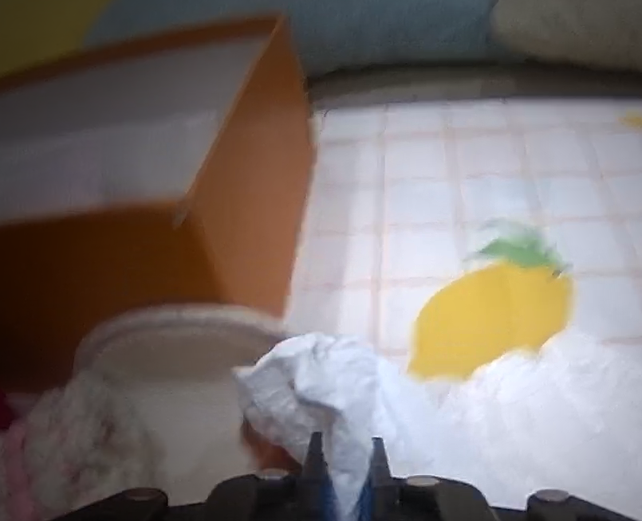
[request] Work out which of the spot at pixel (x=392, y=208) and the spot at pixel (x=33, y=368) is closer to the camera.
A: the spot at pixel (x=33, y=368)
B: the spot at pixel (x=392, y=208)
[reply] A
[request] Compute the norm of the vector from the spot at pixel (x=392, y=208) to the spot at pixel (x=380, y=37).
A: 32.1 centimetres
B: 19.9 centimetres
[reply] B
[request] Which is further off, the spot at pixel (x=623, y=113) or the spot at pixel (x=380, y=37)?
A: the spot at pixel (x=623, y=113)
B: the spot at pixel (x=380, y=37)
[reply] B
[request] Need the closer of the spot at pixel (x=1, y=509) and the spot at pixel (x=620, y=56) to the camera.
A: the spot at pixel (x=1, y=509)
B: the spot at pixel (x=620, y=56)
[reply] A
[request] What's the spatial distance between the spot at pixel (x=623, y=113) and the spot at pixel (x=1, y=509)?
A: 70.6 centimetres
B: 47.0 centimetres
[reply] B
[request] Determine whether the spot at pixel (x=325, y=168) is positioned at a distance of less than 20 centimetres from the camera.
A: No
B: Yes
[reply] A
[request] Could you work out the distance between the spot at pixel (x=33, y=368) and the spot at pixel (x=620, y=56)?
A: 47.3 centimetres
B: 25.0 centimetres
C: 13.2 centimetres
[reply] A
